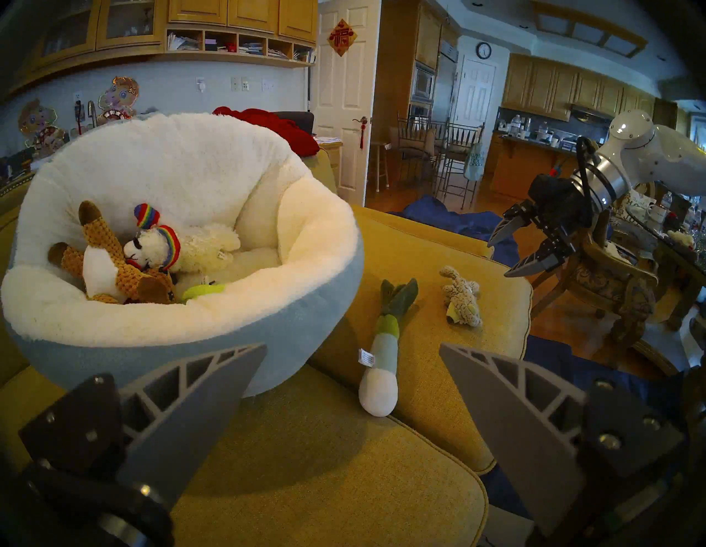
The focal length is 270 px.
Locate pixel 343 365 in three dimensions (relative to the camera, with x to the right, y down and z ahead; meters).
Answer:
(-0.015, 0.147, 0.429)

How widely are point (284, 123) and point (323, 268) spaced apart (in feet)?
2.674

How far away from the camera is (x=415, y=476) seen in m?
0.280

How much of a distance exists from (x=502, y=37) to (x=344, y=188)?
3.851 m

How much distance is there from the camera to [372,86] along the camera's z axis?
2.250 meters

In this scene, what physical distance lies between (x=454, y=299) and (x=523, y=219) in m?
0.192

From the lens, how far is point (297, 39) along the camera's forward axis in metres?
1.892

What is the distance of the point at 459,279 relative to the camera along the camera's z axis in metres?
0.522

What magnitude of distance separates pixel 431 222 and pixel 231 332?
260.8 centimetres

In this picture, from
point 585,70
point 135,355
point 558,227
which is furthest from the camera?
point 585,70

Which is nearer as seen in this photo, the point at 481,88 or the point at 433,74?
the point at 433,74

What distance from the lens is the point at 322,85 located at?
2.475 meters

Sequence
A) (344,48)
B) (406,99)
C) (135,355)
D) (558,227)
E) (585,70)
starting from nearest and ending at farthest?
1. (135,355)
2. (558,227)
3. (344,48)
4. (406,99)
5. (585,70)

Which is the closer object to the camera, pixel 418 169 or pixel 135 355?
pixel 135 355

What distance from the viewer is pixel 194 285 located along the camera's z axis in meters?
0.368

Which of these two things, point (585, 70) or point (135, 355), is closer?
point (135, 355)

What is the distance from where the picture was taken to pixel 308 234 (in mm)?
362

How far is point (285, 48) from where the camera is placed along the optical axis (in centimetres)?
190.4

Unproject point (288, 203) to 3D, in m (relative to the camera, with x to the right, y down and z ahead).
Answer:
(-0.108, -0.120, 0.448)

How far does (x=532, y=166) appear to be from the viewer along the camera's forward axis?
3264mm

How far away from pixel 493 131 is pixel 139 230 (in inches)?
234.33

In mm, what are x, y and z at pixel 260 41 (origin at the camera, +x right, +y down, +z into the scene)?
(-690, -1737, 1707)

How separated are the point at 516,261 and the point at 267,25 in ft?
8.721
